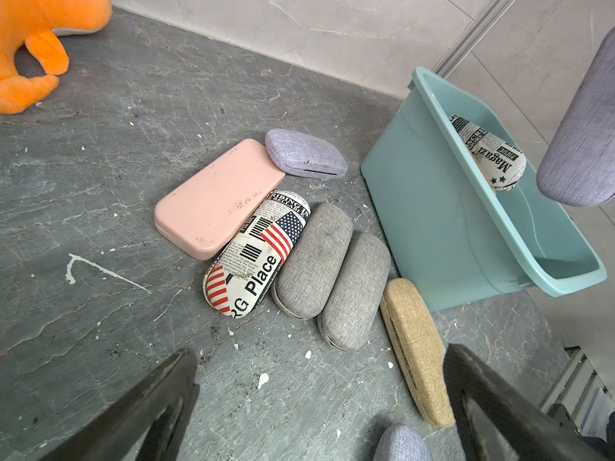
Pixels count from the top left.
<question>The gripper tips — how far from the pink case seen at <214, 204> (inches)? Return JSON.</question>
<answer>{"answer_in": 8.7}</answer>
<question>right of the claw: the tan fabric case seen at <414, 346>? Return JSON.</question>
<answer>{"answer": true}</answer>
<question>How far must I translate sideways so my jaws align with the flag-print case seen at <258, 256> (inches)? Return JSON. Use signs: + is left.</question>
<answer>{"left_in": 2.5}</answer>
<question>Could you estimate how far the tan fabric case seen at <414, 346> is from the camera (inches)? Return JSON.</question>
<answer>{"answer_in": 12.0}</answer>
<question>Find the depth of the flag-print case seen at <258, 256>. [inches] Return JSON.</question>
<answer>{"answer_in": 10.3}</answer>
